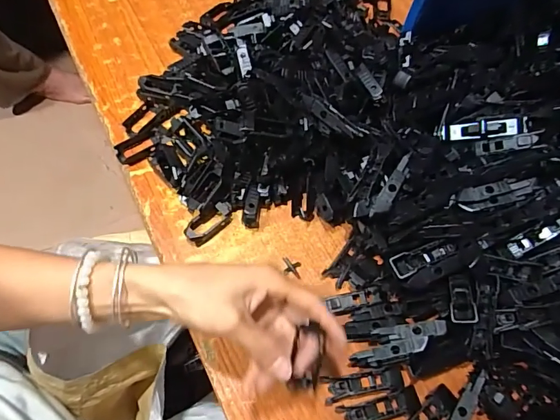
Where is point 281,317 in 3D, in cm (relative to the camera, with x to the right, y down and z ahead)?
(0.1, 8.1, 30.9)

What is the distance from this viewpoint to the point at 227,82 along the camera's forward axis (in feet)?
1.45

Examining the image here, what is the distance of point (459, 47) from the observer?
443 mm

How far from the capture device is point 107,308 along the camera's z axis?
299mm

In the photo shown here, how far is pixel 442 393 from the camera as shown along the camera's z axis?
0.35 m

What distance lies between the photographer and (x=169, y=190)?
418 millimetres

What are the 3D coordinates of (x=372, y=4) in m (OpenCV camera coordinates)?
(0.124, -0.276, 0.551)

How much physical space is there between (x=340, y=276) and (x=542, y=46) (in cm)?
32.1

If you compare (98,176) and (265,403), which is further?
(98,176)

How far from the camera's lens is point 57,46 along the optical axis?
115.3 cm

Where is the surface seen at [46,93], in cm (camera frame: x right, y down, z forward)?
(-64.3, -32.1, 113.0)

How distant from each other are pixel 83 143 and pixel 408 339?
102.3 cm

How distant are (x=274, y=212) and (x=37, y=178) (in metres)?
0.91

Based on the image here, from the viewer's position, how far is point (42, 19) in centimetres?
106.4

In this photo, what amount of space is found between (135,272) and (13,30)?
1127 mm

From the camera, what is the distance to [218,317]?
26.8 cm

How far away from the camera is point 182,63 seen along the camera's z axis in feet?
1.52

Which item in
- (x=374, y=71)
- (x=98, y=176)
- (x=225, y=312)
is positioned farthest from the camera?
(x=98, y=176)

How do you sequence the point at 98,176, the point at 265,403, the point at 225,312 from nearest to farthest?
the point at 225,312
the point at 265,403
the point at 98,176

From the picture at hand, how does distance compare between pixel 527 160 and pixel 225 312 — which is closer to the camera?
pixel 225 312

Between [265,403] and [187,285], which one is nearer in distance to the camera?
[187,285]

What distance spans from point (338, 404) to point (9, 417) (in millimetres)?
248

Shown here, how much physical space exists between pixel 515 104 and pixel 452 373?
10.37 inches
